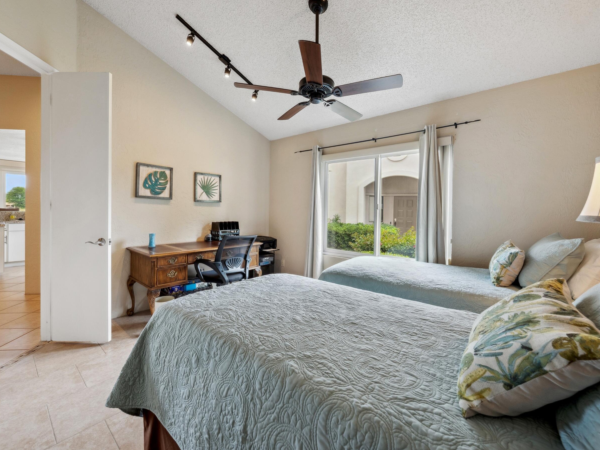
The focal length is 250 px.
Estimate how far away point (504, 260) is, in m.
1.937
